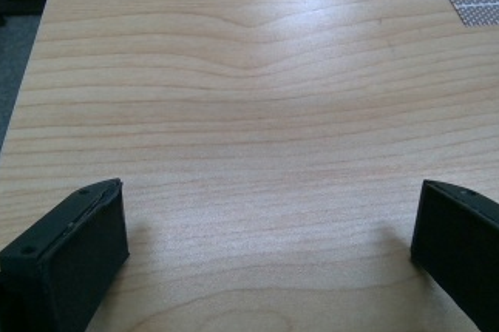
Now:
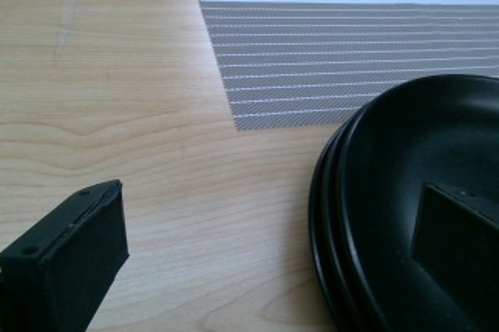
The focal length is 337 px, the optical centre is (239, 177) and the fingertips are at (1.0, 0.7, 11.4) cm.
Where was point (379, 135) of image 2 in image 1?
out of view
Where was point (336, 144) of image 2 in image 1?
out of view
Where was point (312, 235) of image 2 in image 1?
out of view
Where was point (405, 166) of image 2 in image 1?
out of view
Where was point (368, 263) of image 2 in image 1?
out of view
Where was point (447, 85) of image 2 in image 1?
out of view
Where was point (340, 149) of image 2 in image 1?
out of view
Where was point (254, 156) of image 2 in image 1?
out of view
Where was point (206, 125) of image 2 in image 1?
[417, 18]
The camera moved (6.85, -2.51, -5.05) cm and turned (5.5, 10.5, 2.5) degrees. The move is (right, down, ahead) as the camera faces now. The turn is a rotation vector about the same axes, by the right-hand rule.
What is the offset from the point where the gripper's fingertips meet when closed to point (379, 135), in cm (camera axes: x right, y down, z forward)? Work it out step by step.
Same point in image 1: out of view, so can't triangulate
Depth ≈ 17.9 cm
Right of the camera = (x − centre x) × depth / focal length = (379 − 239) × 17.9 / 337 = 7.4 cm
Down from the camera = (y − centre y) × depth / focal length = (135 − 177) × 17.9 / 337 = -2.2 cm
From the fingertips = (right, down, depth) − fingertips = (7.4, -2.2, 17.9) − (1.0, 0.7, 11.4) = (6.4, -2.9, 6.5) cm
Between the fingers? no
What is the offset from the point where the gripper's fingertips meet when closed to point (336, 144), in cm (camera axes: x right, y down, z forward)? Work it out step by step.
Same point in image 1: out of view, so can't triangulate
Depth ≈ 17.0 cm
Right of the camera = (x − centre x) × depth / focal length = (336 − 239) × 17.0 / 337 = 4.9 cm
Down from the camera = (y − centre y) × depth / focal length = (144 − 177) × 17.0 / 337 = -1.7 cm
From the fingertips = (right, down, depth) − fingertips = (4.9, -1.7, 17.0) − (1.0, 0.7, 11.4) = (3.9, -2.4, 5.6) cm
Between the fingers? no
